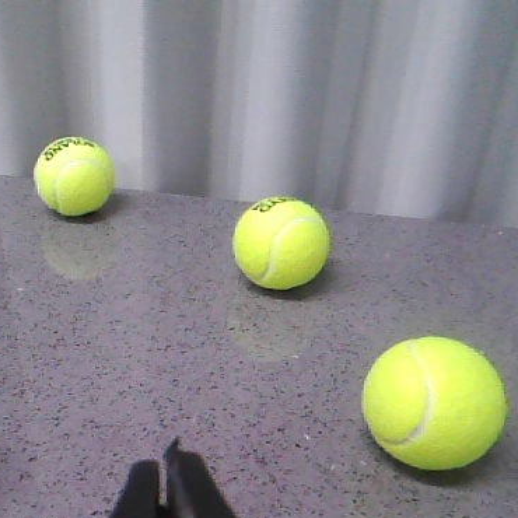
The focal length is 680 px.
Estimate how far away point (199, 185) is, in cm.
66.4
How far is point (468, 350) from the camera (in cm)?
34.0
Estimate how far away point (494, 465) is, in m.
0.353
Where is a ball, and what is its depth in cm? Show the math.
Position in the image: (434, 402)
Endpoints: (386, 450), (482, 354)
Apparent span = sqrt((482 - 386)^2 + (450 - 354)^2) = 136 px
Actual span ≈ 6.6 cm
Depth = focal length * actual span / apparent span = 680 * 6.6 / 136 = 33.0 cm
